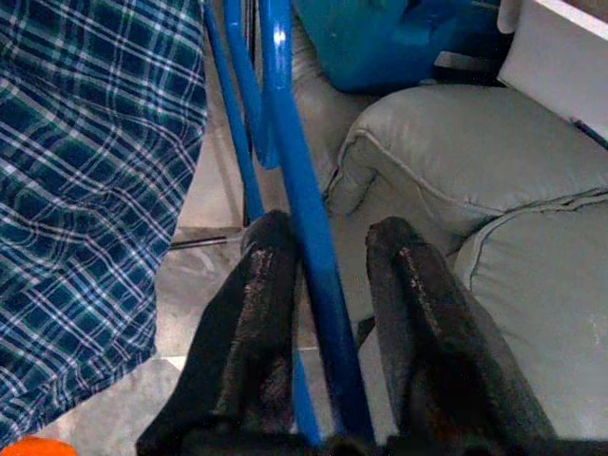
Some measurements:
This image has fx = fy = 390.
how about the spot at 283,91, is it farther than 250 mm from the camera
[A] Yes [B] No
B

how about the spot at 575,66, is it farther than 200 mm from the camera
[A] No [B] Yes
B

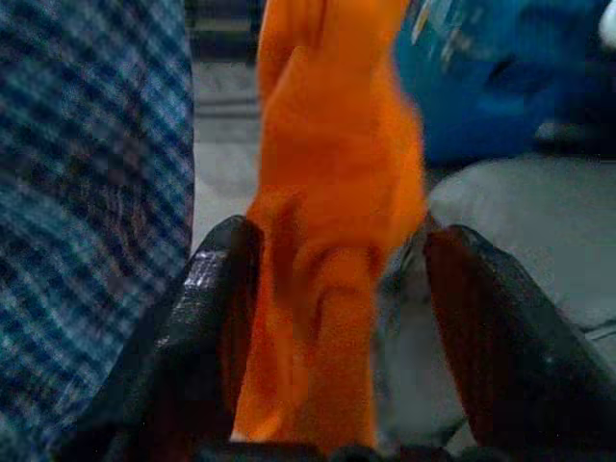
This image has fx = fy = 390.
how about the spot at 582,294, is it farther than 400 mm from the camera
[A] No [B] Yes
A

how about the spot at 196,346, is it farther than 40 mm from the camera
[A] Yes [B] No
A

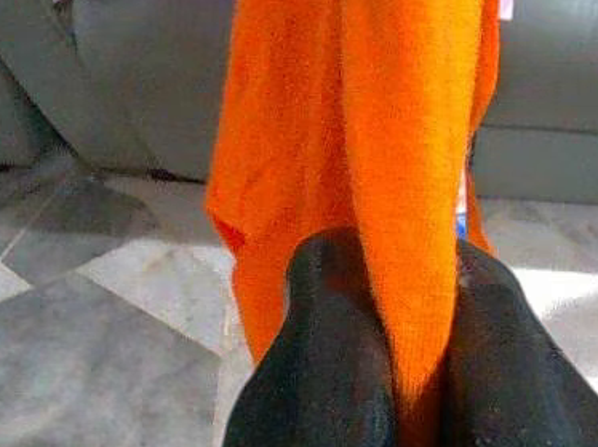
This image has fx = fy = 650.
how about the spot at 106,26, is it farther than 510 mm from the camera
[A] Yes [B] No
A

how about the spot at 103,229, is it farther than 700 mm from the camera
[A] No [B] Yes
B

